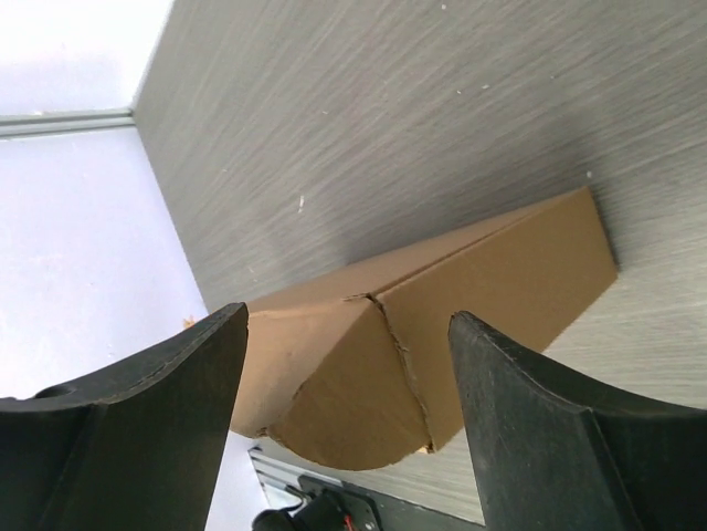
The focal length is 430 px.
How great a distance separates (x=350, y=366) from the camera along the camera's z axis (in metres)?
0.146

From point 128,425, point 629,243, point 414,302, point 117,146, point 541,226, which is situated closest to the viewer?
point 128,425

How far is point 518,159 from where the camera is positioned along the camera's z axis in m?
0.291

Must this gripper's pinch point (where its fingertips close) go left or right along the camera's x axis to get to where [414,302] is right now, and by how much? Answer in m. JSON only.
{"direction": "right", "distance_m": 0.025}

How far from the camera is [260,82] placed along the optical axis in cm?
48.2

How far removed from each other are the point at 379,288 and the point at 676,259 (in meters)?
0.189

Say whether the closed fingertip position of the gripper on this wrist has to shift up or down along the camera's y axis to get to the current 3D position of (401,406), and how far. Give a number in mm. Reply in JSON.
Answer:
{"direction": "down", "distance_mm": 32}

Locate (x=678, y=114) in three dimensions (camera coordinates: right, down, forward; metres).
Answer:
(0.167, -0.078, 0.221)

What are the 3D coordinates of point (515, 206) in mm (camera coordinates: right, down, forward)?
(112, -41, 303)

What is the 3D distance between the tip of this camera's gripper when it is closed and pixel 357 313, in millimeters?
5

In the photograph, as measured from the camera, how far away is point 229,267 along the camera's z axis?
69.1 cm

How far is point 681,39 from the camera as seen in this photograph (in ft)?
0.697

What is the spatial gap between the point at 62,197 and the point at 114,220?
0.092 meters

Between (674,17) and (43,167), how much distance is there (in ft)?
3.010

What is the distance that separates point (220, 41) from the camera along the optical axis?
51.9cm

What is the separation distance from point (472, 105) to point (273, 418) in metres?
0.258

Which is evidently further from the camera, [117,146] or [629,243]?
[117,146]

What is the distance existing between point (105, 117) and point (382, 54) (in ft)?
2.379

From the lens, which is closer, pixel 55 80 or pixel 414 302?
pixel 414 302

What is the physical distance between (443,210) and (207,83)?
40.0 centimetres

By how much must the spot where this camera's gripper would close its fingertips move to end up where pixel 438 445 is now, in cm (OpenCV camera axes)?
(3.4, 4.9, 1.1)

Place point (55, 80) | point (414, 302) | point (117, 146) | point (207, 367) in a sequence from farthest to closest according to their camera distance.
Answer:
point (117, 146) → point (55, 80) → point (414, 302) → point (207, 367)

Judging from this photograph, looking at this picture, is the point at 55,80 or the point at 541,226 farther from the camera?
the point at 55,80

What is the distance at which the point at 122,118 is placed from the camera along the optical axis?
0.863 meters

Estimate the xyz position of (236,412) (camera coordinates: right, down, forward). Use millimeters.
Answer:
(-44, 54, 159)

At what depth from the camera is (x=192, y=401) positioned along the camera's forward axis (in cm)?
10.1

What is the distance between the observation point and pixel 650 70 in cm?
22.5
